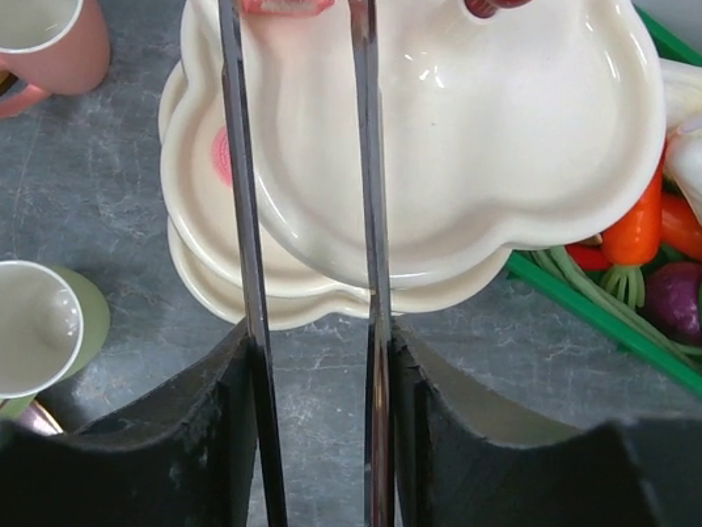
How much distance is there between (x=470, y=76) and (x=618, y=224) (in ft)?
0.888

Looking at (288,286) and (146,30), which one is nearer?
(288,286)

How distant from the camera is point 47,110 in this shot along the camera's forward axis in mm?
399

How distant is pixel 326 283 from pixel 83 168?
0.811 feet

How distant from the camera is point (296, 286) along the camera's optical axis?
0.285m

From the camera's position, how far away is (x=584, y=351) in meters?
0.478

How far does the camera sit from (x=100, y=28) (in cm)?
35.2

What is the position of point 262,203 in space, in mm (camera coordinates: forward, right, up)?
(171, -30, 20)

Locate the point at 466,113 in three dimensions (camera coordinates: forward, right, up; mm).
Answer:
(204, 45, 59)

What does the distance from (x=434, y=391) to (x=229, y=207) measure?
219 millimetres

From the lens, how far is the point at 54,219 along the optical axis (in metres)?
0.395

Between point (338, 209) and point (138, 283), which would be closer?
point (338, 209)

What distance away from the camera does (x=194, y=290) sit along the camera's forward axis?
399mm

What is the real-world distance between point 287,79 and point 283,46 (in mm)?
11

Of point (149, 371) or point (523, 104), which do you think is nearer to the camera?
point (523, 104)

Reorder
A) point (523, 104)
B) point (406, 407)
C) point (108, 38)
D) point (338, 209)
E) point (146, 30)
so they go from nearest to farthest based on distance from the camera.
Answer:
point (406, 407)
point (338, 209)
point (523, 104)
point (108, 38)
point (146, 30)

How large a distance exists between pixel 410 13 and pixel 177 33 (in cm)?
30.3

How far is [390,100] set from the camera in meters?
0.193

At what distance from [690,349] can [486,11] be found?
1.369 feet

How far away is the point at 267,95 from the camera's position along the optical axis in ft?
0.569

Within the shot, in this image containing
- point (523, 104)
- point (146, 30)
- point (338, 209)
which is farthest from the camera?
point (146, 30)

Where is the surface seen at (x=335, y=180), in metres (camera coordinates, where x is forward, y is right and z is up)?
(0.185, -0.006, 0.030)

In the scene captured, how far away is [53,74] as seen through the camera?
34.2 centimetres
